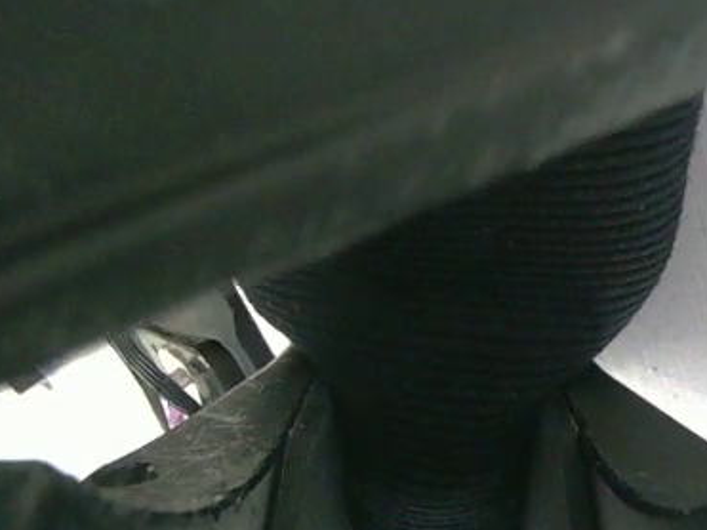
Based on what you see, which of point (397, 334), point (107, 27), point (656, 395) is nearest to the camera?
point (107, 27)

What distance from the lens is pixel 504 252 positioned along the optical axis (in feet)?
0.298

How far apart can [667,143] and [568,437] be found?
0.113 ft

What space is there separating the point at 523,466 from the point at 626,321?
0.027 metres

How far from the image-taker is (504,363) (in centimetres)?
10.0

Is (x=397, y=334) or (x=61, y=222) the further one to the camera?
(x=397, y=334)

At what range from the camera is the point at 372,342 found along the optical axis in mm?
101

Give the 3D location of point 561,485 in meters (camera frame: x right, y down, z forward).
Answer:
(0.024, 0.025, 0.094)

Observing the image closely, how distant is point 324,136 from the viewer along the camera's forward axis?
32mm

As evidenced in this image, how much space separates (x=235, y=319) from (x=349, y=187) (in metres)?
0.272

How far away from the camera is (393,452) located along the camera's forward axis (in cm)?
11.3

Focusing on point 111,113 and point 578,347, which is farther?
point 578,347

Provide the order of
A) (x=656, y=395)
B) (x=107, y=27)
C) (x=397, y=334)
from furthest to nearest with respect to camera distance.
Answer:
(x=656, y=395) → (x=397, y=334) → (x=107, y=27)

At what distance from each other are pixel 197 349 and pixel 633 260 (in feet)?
0.827

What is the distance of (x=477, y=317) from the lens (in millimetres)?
96

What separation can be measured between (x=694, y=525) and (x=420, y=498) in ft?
0.250

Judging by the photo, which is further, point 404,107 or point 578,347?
point 578,347

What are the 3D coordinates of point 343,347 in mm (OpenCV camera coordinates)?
(-1, 10, 104)

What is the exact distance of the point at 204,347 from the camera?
0.322 metres

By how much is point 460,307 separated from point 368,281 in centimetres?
1.1

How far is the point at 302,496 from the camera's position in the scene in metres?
0.094

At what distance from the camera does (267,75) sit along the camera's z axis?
31mm

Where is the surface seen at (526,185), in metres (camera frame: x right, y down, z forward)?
(0.018, -0.008, 0.086)
